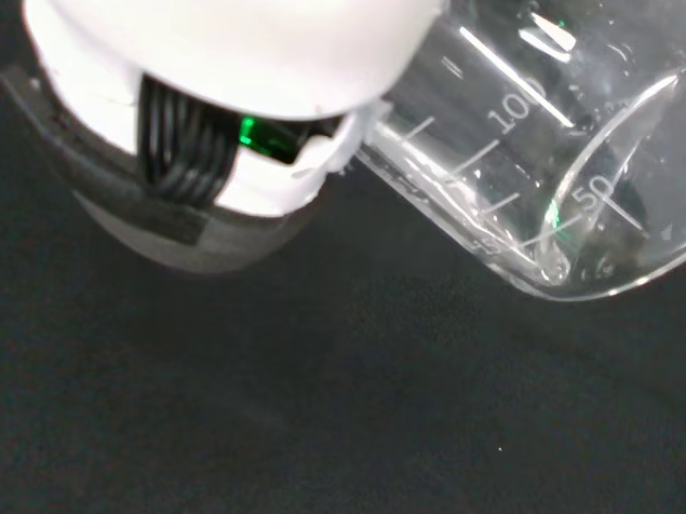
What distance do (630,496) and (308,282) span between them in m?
0.143

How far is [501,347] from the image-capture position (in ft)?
0.813

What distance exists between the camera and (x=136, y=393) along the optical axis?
0.727ft

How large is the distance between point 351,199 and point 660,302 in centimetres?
13.0

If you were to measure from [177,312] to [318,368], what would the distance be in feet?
0.173

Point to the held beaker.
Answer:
(539, 172)

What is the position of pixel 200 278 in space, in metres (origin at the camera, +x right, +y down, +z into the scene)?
(-0.050, 0.007, 0.232)

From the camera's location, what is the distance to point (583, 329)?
0.837ft

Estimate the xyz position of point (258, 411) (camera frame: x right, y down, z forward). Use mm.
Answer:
(-29, 53, 228)

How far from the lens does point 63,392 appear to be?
0.218 metres

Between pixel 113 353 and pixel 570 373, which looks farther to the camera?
pixel 570 373

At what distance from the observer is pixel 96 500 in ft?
0.700

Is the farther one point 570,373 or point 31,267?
point 570,373

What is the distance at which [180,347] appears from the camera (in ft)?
0.744

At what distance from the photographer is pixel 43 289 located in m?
0.222

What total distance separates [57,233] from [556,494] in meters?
0.199

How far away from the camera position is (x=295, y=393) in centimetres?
23.1
